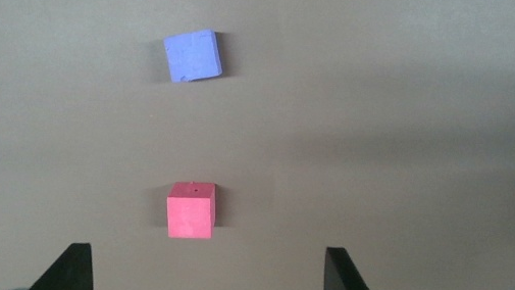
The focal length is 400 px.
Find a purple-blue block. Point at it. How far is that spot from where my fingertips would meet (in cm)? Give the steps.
Where the fingertips would meet: at (208, 269), depth ≈ 16.4 cm
Purple-blue block: at (193, 53), depth ≈ 50.2 cm
Ahead = object depth − fingertip depth = 50.2 − 16.4 = 33.8 cm
Right of the fingertips ≈ -4.1 cm
Down from the fingertips ≈ -14.6 cm
Straight-line distance = √(ahead² + right² + down²) = √(33.8² + (-4.1)² + (-14.6)²) = 37.0 cm
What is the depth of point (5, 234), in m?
0.626
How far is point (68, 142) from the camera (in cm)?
59.3
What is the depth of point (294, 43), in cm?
54.9
